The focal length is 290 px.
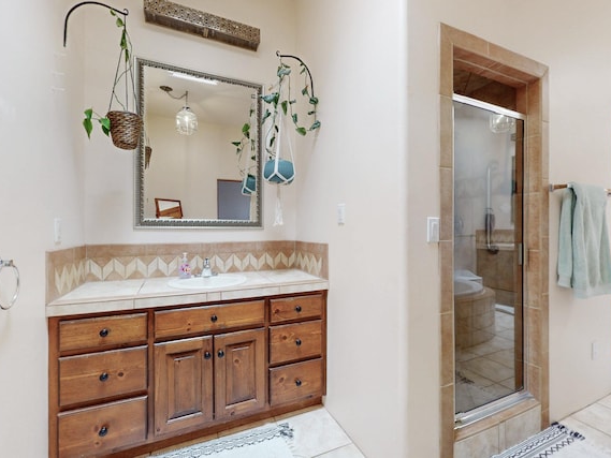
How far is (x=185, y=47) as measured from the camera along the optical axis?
2.13m

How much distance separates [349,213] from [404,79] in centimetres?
74

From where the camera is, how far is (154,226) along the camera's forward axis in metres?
2.06

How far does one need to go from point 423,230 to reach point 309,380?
1.29 meters

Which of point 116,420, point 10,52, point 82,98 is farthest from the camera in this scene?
point 82,98

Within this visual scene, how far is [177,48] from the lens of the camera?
6.94ft

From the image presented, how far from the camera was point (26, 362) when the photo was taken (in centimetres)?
122

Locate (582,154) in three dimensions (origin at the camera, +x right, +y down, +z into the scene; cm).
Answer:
(185, -49, 190)

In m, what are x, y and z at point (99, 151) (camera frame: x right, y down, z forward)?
(-1.34, -0.50, 1.93)

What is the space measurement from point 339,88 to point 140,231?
5.36 ft

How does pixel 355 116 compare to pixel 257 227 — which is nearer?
pixel 355 116

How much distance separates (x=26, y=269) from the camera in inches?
48.0

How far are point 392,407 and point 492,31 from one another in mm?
1957

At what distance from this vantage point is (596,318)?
197cm

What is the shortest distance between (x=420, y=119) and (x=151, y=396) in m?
1.96

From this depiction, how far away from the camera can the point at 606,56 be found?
6.51 ft

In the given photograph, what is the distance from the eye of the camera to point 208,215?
2218 mm

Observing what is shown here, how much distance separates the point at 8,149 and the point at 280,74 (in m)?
1.46

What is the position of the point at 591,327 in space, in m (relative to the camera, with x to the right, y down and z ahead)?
(1.95, 0.67, 1.94)

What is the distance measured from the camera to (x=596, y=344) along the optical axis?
1.97 m

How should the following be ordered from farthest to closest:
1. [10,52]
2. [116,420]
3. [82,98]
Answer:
[82,98], [116,420], [10,52]

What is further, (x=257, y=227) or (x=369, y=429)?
(x=257, y=227)
